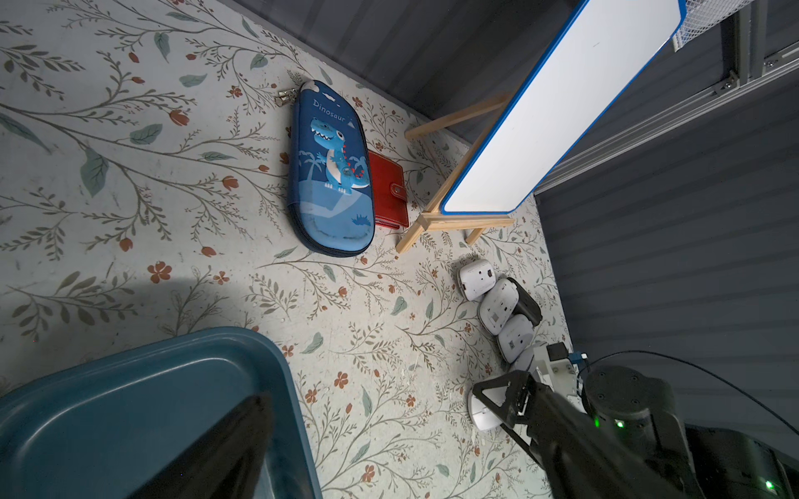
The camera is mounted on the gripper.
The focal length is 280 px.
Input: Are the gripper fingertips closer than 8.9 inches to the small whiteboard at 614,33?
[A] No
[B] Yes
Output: A
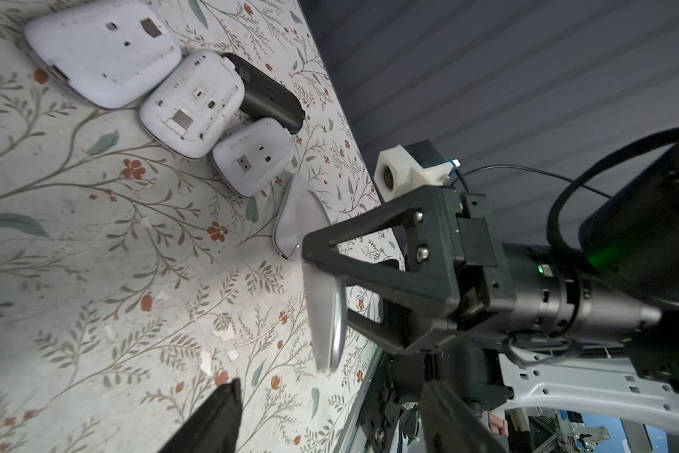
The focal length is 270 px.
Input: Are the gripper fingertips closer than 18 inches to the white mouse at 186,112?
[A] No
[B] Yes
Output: B
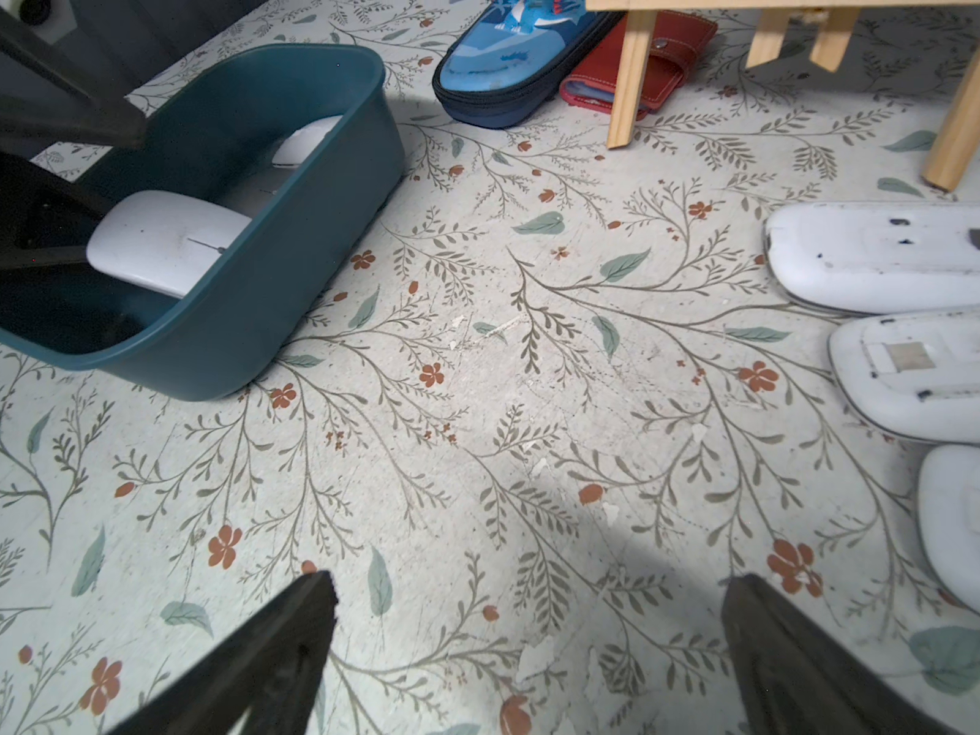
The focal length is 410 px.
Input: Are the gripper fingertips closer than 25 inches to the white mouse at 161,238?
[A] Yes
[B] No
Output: A
